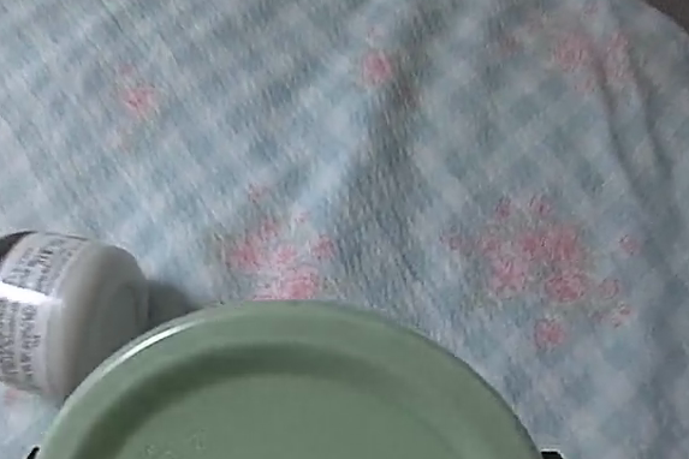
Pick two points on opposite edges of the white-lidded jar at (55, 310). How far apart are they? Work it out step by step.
Physical size ≈ 5.3 cm
Endpoints: (29, 390), (80, 235)
Size in the image = √((80 − 29)² + (390 − 235)²) = 163 px
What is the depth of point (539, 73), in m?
0.275
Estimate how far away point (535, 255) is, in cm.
25.5
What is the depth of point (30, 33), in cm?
30.4
